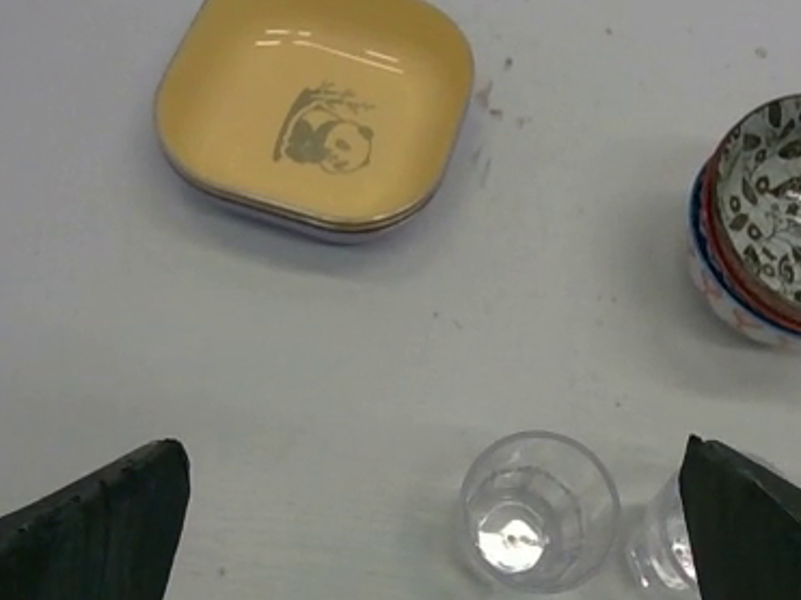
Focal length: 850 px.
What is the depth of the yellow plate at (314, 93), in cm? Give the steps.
Real span ~ 14.4 cm
Edge pixels: (177, 49), (453, 145)
Apparent span = sqrt((453 - 177)**2 + (145 - 49)**2) = 292 px
Distance from the camera = focal length * real span / apparent span = 850 * 14.4 / 292 = 41.9 cm
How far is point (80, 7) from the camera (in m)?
0.468
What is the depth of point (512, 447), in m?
0.362
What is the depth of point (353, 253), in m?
0.434
